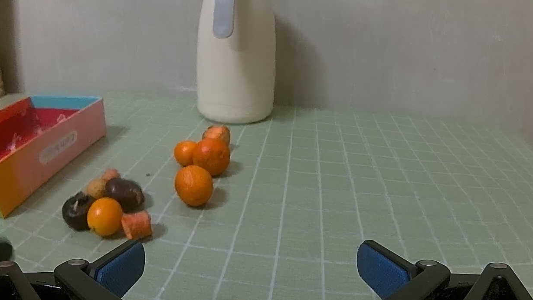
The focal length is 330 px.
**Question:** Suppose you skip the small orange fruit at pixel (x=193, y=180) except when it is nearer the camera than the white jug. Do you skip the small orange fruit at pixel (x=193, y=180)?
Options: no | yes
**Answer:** no

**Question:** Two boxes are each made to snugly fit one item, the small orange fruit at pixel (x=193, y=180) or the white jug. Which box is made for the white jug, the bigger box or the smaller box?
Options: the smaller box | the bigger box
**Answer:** the bigger box

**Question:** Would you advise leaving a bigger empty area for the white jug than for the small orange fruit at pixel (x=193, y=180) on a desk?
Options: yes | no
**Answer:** yes

